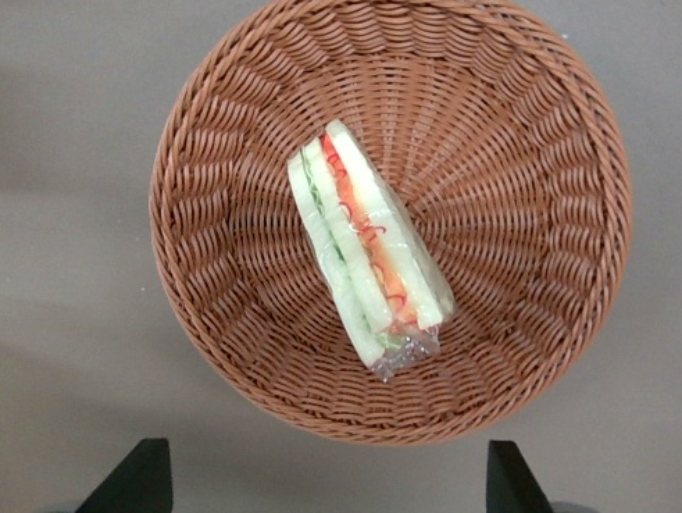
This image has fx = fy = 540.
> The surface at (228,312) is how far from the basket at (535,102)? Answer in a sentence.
The distance from the basket at (535,102) to the surface at (228,312) is 24.0 cm.
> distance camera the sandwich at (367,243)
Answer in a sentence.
From the lens, the sandwich at (367,243) is about 28.3 cm away.
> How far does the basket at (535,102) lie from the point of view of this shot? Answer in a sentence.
In this image, the depth of the basket at (535,102) is roughly 32.0 cm.
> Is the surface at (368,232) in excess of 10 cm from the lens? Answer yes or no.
Yes
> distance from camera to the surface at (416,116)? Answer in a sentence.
From where the picture was taken, the surface at (416,116) is about 34.8 cm away.
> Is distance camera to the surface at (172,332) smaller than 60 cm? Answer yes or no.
Yes
